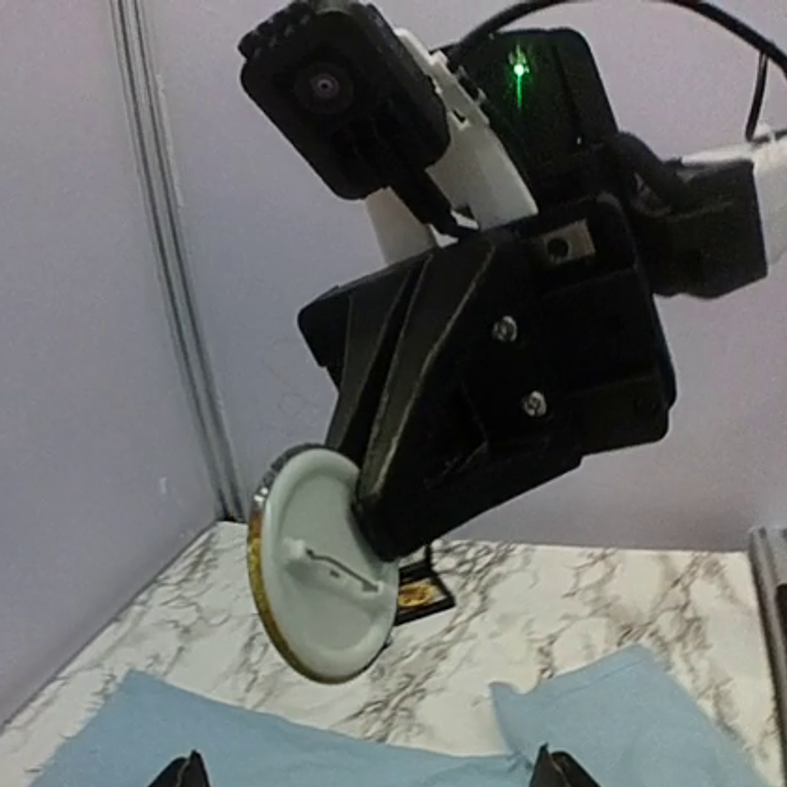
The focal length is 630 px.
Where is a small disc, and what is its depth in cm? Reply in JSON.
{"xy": [326, 593], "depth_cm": 10.6}
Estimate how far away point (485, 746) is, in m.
0.47
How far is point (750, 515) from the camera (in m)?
0.66
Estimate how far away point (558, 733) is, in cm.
46.1
